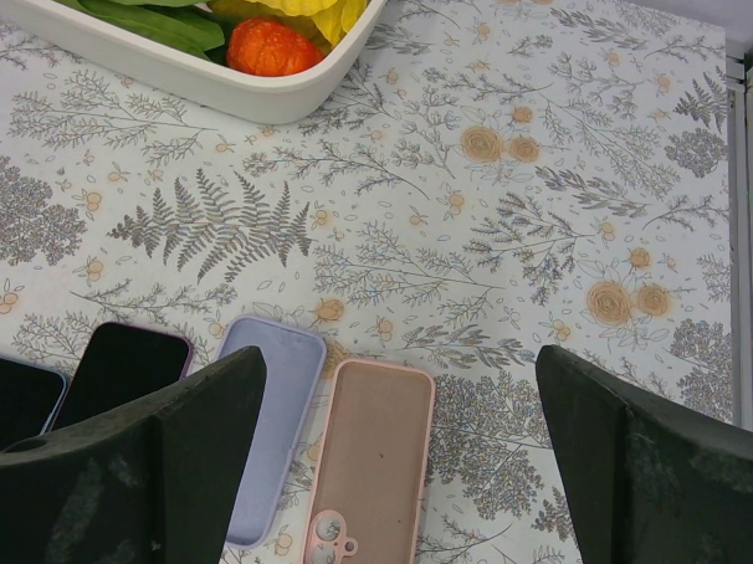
the phone at [128, 360] lateral offset from jaws = Left by 7.6 inches
the lavender case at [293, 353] distance from fingertips = 9.0 inches
camera range to the phone at [128, 360] = 13.6 inches
